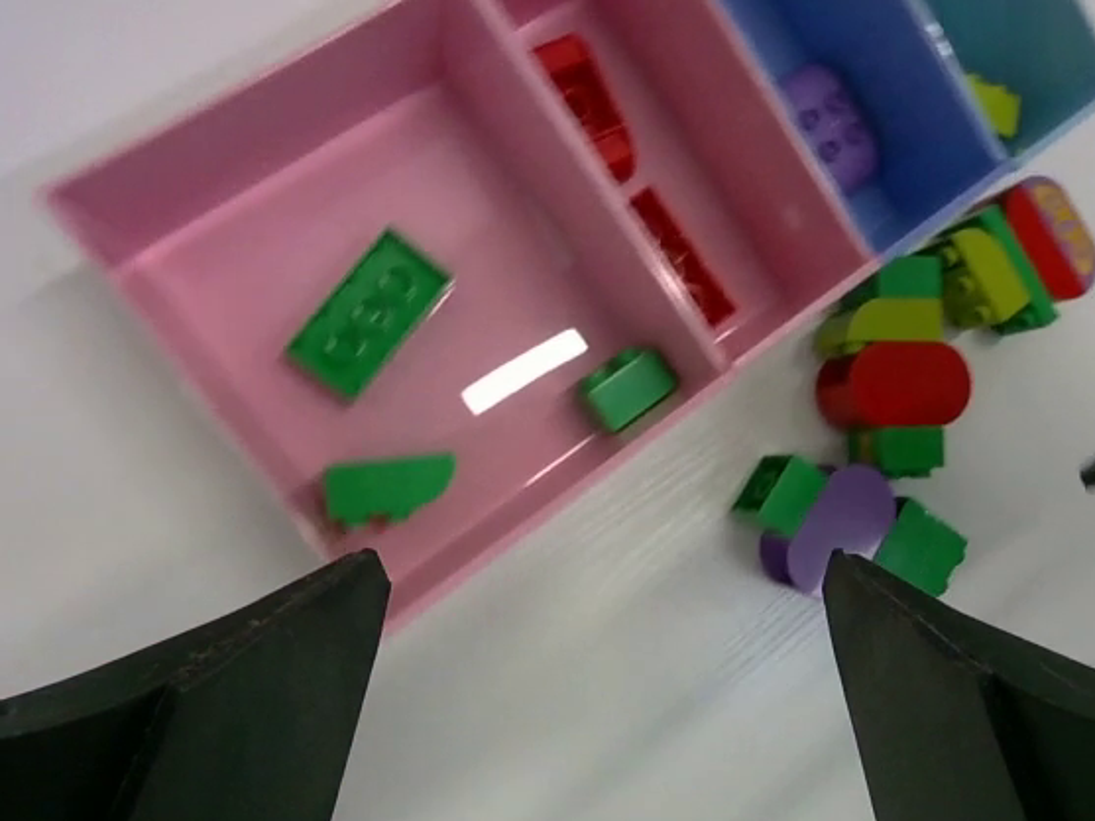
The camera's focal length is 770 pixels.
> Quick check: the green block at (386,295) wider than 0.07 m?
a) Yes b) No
b) No
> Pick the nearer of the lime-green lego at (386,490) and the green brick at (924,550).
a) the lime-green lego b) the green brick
a) the lime-green lego
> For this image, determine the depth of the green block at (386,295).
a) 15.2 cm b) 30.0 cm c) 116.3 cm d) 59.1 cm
b) 30.0 cm
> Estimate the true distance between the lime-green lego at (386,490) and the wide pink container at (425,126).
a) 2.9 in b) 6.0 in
b) 6.0 in
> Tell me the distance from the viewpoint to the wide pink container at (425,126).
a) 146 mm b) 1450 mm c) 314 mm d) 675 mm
c) 314 mm
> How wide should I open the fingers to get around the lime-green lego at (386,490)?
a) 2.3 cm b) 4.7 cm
a) 2.3 cm
